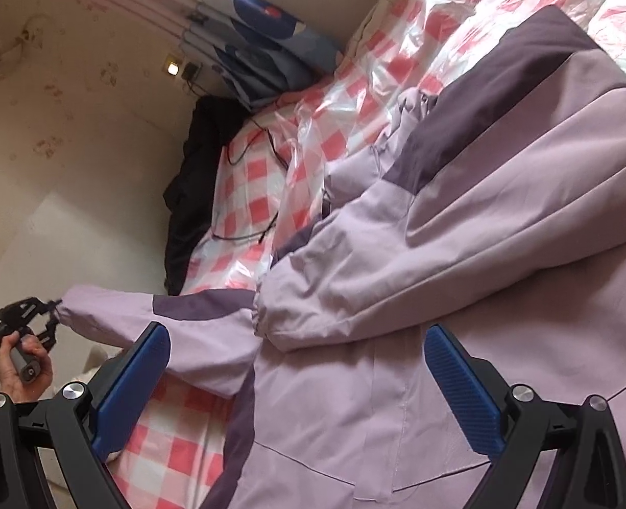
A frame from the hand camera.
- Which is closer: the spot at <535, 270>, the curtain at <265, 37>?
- The spot at <535, 270>
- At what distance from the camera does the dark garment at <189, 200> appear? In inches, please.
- Around 32.2 inches
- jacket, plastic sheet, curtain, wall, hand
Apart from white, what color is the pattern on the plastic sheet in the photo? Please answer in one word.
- Red
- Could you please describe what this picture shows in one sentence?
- A lilac jacket with dark purple panels lies on a red and white checked plastic sheet, while a hand holding a black gripper is at the end of one sleeve.
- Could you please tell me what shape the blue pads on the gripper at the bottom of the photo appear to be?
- Roughly rectangular, with rounded corners
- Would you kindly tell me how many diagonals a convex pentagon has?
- A convex pentagon has five diagonals.
